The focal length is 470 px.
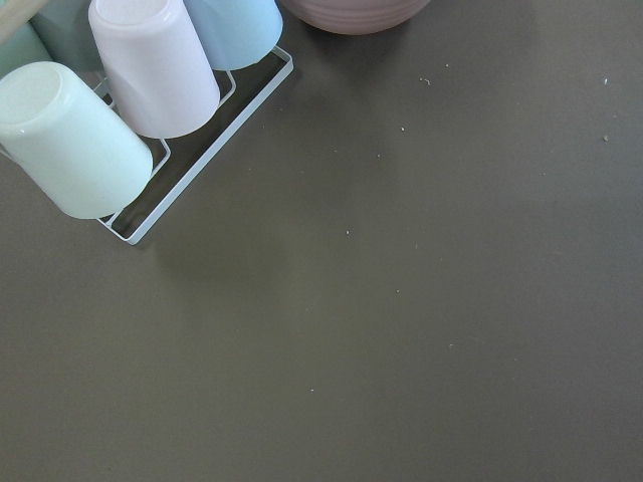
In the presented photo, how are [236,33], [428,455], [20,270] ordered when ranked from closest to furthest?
1. [236,33]
2. [428,455]
3. [20,270]

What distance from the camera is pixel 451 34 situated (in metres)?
0.454

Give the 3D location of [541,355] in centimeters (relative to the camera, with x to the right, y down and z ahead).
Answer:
(17.5, 9.0, 37.2)

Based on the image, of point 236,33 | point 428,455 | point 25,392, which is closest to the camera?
point 236,33

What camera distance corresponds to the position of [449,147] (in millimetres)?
423

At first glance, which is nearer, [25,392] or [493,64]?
[25,392]

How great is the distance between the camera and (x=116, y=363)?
1.260ft

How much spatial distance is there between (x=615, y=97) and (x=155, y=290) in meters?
0.450

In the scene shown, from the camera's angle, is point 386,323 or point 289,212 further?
point 289,212

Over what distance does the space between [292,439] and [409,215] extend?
0.207 m

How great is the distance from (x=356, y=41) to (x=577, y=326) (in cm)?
32.6

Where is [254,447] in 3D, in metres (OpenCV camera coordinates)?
(-0.052, 0.158, 0.363)

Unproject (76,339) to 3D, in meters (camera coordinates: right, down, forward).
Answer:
(-0.205, 0.080, 0.390)

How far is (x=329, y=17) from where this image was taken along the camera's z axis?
38.6 cm

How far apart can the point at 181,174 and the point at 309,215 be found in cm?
12.4

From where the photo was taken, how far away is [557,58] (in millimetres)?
443

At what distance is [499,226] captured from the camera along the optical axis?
0.402m

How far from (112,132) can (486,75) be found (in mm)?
334

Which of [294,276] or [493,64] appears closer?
[294,276]

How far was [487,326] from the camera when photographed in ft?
1.246

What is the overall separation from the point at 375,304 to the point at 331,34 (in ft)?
0.880

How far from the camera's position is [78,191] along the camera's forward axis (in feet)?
0.987

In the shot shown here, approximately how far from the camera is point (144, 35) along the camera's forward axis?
0.914ft
